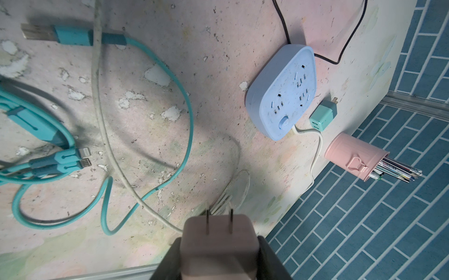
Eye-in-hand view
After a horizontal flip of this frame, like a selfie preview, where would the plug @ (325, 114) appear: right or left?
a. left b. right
a.
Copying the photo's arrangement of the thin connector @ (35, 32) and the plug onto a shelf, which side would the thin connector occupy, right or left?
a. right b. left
b.
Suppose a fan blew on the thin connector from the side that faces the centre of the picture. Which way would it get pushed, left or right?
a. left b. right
a.
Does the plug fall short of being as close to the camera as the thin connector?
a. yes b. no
a.
